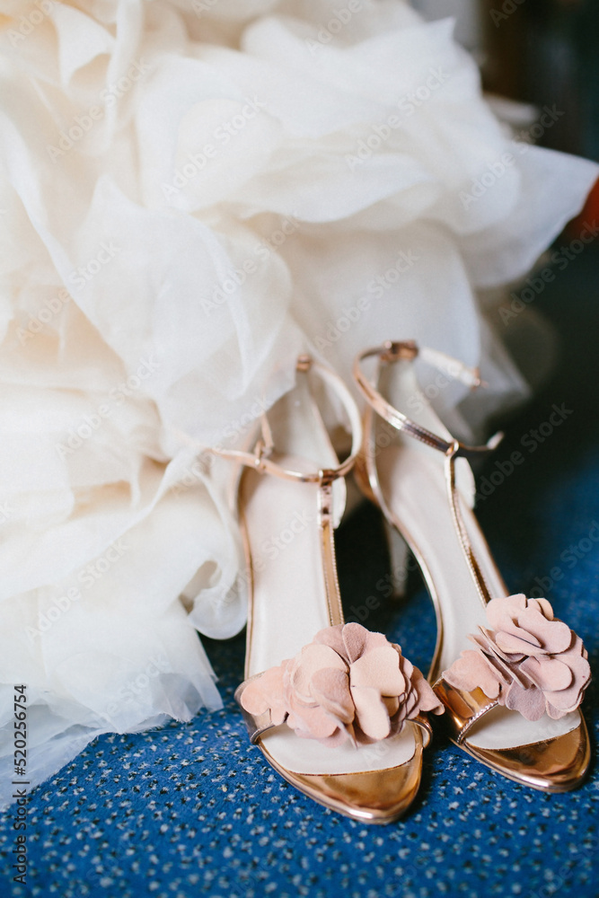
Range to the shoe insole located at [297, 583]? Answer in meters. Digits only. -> 0.476
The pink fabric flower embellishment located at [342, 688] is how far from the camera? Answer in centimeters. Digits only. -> 37.7
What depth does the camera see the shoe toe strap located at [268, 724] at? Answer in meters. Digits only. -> 0.391
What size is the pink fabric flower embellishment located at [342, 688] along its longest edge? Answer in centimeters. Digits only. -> 8.0
